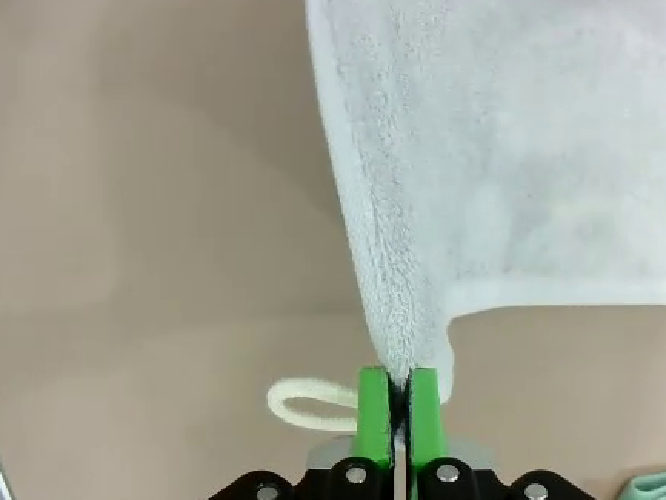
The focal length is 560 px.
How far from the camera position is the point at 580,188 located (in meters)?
0.280

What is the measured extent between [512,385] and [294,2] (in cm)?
24.5

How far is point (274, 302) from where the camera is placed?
0.944 ft

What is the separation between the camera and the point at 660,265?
298mm

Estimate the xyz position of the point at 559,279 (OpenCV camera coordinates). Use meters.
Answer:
(0.127, 0.016, 0.297)

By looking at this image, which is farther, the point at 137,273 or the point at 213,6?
the point at 137,273

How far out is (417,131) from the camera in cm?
26.3

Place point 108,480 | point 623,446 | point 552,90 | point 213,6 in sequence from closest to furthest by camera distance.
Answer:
point 213,6 < point 552,90 < point 108,480 < point 623,446

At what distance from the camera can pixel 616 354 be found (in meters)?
0.318

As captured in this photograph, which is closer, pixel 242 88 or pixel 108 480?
pixel 242 88

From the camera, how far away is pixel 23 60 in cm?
23.8

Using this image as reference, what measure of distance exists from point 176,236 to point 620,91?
245mm

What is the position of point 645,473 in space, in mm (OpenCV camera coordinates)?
(237, 172, 358)

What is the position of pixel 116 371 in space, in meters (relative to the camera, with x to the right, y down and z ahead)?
(-0.122, 0.067, 0.293)

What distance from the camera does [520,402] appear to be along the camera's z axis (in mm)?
322

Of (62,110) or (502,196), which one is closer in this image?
(62,110)

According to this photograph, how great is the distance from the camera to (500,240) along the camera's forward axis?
286 mm

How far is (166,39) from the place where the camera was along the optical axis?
24.3 cm

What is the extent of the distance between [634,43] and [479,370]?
205 millimetres

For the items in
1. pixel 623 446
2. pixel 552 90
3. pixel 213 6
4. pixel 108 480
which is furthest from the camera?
pixel 623 446

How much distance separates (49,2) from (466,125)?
216 millimetres

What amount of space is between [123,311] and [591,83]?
27.4cm

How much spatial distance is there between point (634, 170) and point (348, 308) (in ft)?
0.582
